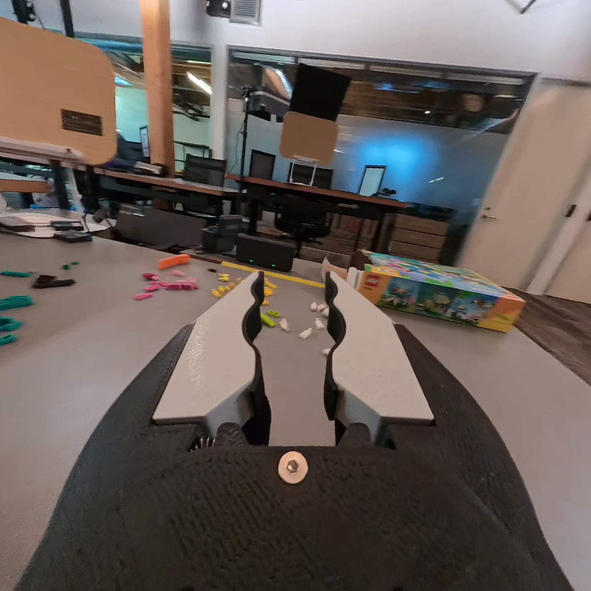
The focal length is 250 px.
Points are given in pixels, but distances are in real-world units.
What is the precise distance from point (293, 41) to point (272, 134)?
1.027 metres

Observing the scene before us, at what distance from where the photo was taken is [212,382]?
0.237 feet

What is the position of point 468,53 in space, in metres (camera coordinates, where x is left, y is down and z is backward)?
(-1.959, -2.738, -2.801)

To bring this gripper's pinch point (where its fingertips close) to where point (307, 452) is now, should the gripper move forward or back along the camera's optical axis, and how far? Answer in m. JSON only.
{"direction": "back", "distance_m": 0.101}

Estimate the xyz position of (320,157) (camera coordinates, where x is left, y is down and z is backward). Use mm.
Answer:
(-159, -872, -1570)

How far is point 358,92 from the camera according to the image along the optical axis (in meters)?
3.337

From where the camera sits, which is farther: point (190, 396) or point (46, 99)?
point (46, 99)

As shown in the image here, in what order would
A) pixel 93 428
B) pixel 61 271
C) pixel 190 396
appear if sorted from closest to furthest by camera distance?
pixel 190 396
pixel 93 428
pixel 61 271

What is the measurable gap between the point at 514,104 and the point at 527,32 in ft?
2.066

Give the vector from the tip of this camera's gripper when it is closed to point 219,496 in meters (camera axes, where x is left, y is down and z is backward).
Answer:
(0.014, 0.051, 0.107)

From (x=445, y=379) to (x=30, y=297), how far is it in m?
0.431

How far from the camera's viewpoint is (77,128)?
525 millimetres

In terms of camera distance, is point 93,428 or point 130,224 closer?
point 93,428

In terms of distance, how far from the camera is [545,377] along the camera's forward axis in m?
0.315

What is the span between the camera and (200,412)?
6.4cm

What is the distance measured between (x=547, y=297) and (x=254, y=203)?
13.871 feet

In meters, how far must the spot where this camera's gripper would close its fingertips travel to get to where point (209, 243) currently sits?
0.483

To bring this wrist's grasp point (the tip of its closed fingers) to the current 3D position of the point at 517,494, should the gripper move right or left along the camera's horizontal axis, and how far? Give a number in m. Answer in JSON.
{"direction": "right", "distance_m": 0.045}

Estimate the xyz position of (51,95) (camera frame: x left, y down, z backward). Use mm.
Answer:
(496, -406, -504)

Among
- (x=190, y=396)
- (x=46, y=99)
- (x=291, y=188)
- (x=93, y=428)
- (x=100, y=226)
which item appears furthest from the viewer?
(x=291, y=188)

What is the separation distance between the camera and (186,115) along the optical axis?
3.923 metres

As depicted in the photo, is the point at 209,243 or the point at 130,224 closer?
the point at 209,243

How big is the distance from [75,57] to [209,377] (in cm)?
79.5

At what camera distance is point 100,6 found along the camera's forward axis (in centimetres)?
333.2

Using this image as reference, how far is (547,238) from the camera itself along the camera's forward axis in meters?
3.332

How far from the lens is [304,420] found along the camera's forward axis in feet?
0.659

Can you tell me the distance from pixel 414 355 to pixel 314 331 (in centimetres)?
25.3
